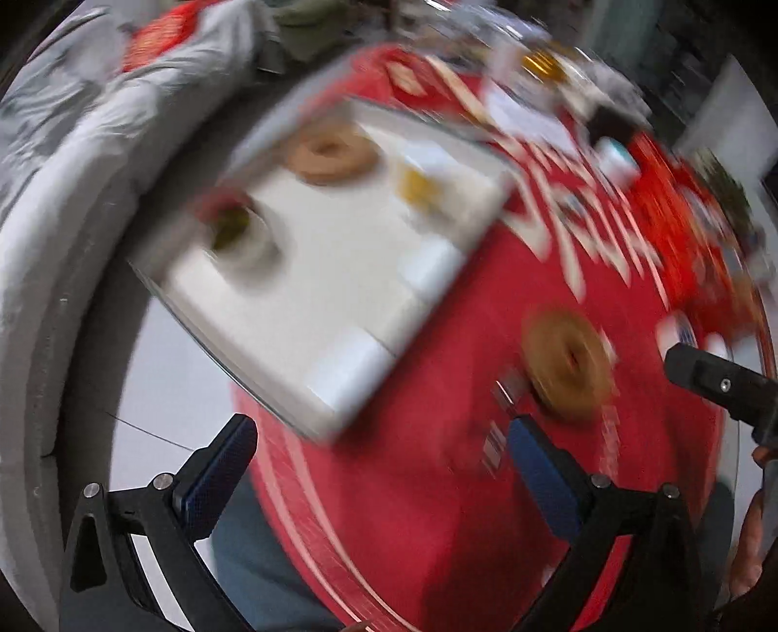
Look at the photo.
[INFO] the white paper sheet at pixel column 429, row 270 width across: 3.5 centimeters
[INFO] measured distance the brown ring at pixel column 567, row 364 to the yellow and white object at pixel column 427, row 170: 16.0 centimeters
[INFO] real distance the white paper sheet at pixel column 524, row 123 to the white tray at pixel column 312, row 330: 39.9 centimeters
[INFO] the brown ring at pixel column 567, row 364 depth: 17.1 centimeters
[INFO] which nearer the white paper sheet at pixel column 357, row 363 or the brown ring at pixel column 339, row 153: the white paper sheet
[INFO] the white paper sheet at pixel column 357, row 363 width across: 4.9 centimeters
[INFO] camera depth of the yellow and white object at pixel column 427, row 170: 17.7 centimeters
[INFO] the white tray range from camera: 18.7 centimeters
